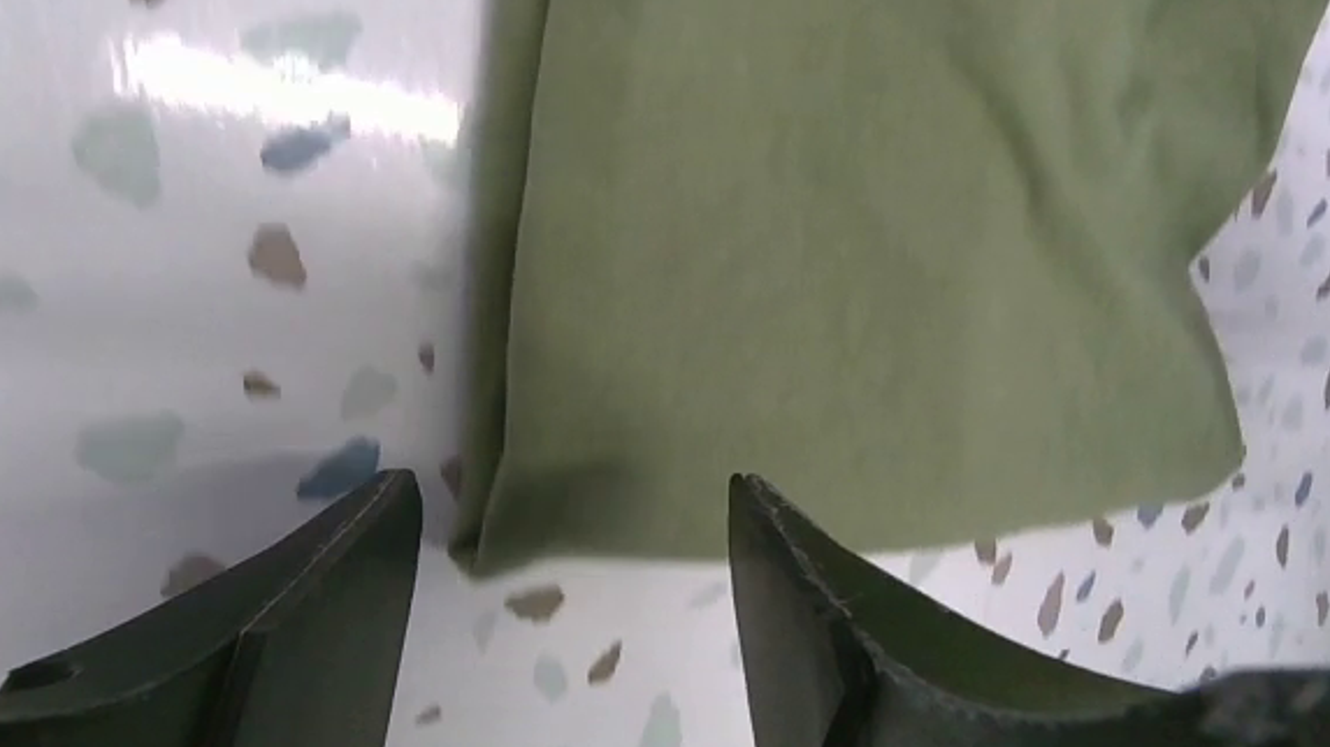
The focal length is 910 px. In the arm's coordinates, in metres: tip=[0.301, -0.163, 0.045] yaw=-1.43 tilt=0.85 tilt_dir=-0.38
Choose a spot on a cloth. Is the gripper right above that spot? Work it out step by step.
Cloth: at (887, 84)
Where the gripper would land: (527, 467)
Error right in the picture: about 0.084 m
Error up in the picture: about 0.073 m
Picture right, in the arm's axes = (cos(yaw), sin(yaw)) = (cos(-1.43), sin(-1.43)) = (0.140, -0.990)
Picture up, in the arm's axes = (-sin(yaw), cos(yaw)) = (0.990, 0.140)
Move = error right * picture right + error up * picture up = 0.084 * (0.140, -0.990) + 0.073 * (0.990, 0.140) = (0.084, -0.073) m
Goal = tip + move = (0.301, -0.163) + (0.084, -0.073) = (0.385, -0.236) m
Distance to move = sqrt(0.084^2 + (-0.073)^2) = 0.111 m
Lined up (within 0.02 m)? 0.111 >= 0.02, so no
